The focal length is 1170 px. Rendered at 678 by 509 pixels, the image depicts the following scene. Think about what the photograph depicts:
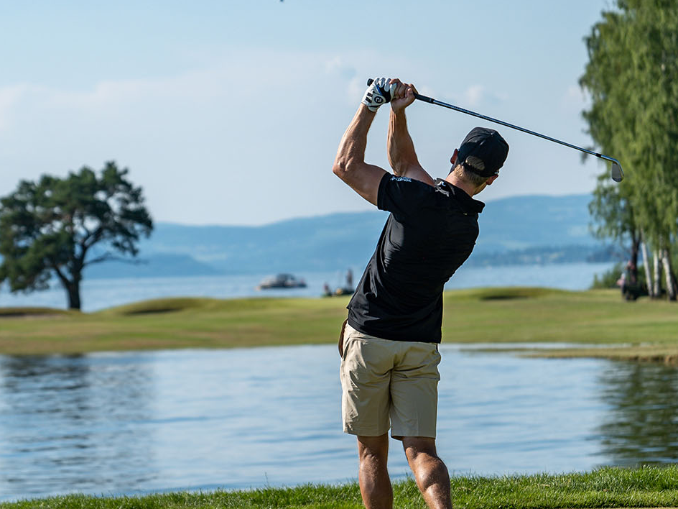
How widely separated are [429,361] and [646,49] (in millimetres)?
44228

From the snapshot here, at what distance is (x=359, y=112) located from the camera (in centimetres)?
618

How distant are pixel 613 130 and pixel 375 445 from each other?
159ft

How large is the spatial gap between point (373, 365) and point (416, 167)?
1.06 m

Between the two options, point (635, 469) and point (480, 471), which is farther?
point (480, 471)

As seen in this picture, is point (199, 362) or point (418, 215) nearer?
point (418, 215)

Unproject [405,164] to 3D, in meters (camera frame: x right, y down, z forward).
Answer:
(0.35, -0.48, 6.19)

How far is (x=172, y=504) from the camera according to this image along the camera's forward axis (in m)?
9.89

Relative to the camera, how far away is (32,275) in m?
79.0

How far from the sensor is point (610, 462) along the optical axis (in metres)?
14.6

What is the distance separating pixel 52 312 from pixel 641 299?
30461 millimetres

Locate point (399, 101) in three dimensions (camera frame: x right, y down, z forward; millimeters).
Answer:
(322, -812, 6220)

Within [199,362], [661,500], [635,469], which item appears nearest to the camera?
[661,500]

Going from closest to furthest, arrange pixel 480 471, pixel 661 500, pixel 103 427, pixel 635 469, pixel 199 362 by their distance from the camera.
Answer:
pixel 661 500 < pixel 635 469 < pixel 480 471 < pixel 103 427 < pixel 199 362

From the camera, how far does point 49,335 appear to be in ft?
155

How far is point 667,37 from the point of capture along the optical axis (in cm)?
4689

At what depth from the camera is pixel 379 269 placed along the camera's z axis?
6.04 metres

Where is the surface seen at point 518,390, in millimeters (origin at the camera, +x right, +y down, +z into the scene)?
(3749, 2834, 24349)

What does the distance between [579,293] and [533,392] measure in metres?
40.7

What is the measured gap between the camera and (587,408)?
20601mm

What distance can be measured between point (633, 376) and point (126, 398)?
443 inches

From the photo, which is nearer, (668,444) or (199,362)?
(668,444)

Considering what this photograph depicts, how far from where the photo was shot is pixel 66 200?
3136 inches
